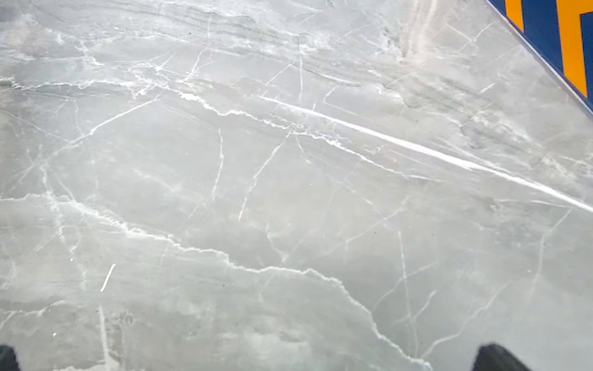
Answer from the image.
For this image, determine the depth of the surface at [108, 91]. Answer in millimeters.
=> 255
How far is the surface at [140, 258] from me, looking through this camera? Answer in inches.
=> 7.9
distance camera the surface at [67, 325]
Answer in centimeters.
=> 18.0
